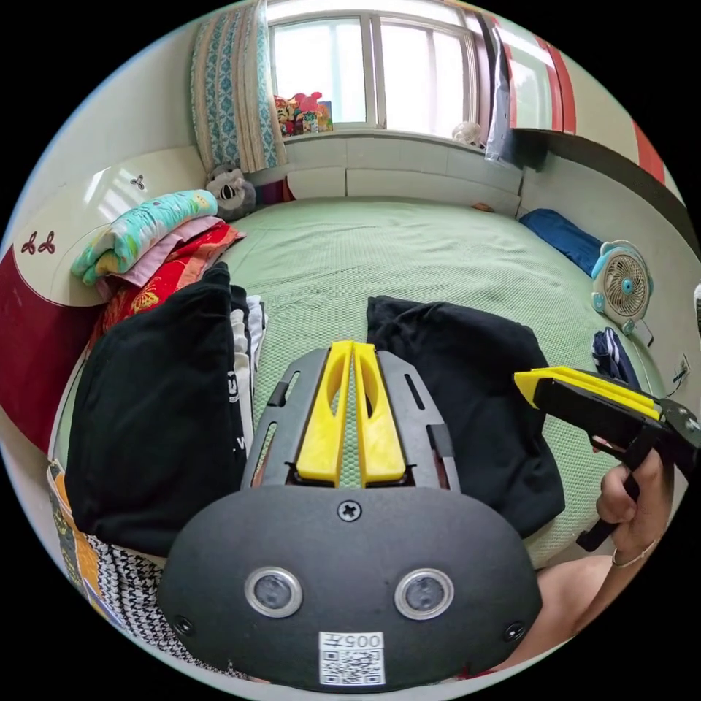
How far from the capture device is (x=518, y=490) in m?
0.22

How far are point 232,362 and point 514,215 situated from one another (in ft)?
8.48

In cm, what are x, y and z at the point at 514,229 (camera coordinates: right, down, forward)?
(120.4, -94.6, 109.1)

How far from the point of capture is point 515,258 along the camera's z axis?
0.73 meters

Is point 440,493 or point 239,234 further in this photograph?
point 239,234

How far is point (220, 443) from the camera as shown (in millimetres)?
206

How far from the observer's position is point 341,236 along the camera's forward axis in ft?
2.66

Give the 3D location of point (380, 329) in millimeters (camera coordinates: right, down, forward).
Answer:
(50, -51, 401)

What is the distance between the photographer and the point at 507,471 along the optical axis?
245 mm

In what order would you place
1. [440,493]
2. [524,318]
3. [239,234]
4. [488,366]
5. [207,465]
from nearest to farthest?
1. [440,493]
2. [207,465]
3. [488,366]
4. [524,318]
5. [239,234]

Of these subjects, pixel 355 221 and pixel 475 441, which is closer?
pixel 475 441

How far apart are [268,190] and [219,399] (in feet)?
6.26

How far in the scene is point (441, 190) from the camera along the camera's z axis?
54.12 inches

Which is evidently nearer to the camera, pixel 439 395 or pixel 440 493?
pixel 440 493

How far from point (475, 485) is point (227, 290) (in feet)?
1.55

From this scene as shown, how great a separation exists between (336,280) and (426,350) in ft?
1.09

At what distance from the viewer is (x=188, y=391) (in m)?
0.21

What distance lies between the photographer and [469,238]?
0.86 meters

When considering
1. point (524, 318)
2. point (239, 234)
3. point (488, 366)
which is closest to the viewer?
point (488, 366)

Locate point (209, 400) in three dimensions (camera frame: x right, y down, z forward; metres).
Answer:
(-0.183, 0.057, 0.218)

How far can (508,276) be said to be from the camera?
1.969 ft

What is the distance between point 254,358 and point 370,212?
1209 millimetres

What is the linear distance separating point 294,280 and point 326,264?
126 mm
